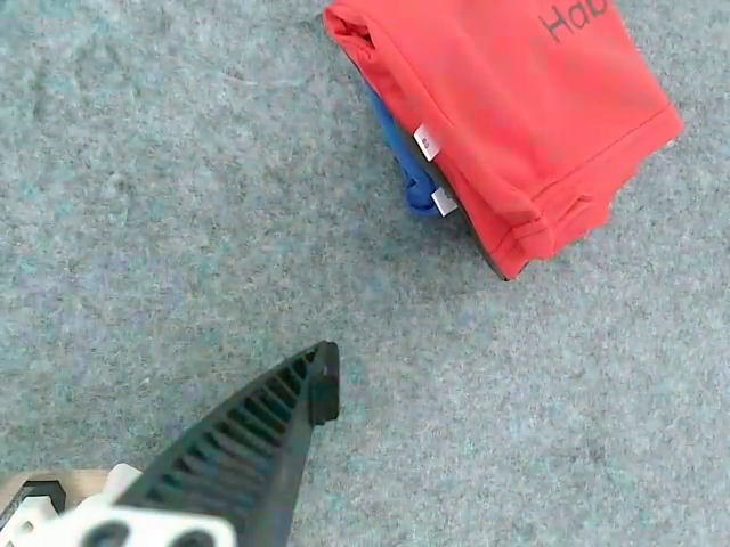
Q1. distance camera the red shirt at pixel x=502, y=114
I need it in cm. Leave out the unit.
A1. 24.5

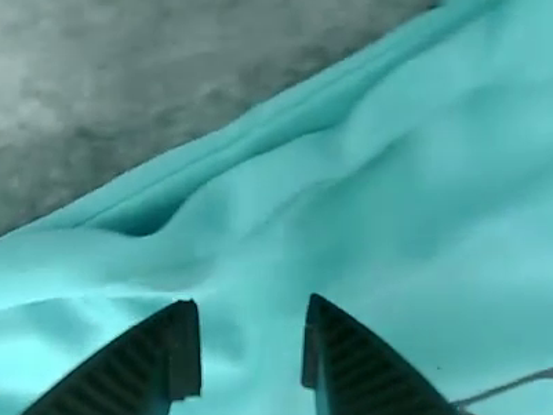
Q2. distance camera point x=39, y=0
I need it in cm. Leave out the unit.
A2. 12.1

